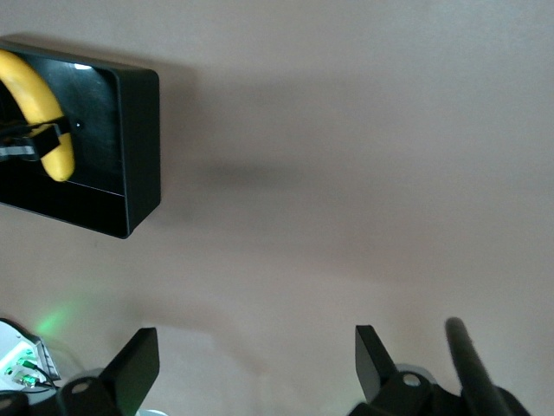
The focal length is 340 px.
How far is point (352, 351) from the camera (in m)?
0.612
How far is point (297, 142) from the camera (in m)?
0.477
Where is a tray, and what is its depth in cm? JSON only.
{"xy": [143, 139], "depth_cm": 46.8}
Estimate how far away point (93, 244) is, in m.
0.663
